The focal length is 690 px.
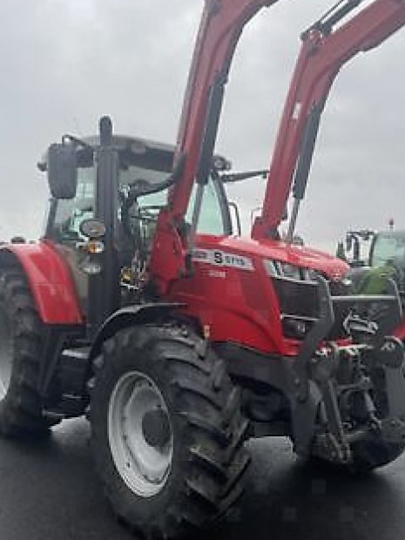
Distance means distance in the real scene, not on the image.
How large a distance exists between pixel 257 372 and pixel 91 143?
2482 mm

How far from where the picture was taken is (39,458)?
545cm

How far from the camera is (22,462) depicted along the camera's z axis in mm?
5322

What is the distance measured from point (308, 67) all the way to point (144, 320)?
2344mm

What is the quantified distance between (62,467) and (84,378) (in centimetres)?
90

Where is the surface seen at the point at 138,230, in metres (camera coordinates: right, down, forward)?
(-0.49, -0.31, 5.32)

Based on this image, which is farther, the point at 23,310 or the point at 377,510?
the point at 23,310

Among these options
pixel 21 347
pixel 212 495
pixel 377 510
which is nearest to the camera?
pixel 212 495

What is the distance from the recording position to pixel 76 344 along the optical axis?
5.33 metres

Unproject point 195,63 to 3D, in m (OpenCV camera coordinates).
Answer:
(-0.05, -1.38, 4.60)

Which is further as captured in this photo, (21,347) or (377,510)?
(21,347)

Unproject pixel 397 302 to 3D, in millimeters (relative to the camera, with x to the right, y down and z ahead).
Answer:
(1359, 227, 4785)

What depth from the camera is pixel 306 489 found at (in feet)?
15.9

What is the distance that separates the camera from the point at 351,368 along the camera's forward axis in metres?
4.31

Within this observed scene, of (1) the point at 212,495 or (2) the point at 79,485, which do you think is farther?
(2) the point at 79,485

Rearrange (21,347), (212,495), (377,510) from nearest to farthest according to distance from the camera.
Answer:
(212,495) → (377,510) → (21,347)

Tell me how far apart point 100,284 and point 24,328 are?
0.92m

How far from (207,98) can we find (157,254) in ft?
3.67

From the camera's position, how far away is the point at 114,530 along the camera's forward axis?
4.06 meters

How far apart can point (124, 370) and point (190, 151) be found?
1488 millimetres

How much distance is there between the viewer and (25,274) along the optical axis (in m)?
5.73

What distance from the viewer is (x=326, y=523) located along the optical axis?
4.22 meters

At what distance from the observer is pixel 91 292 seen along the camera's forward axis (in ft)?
16.7
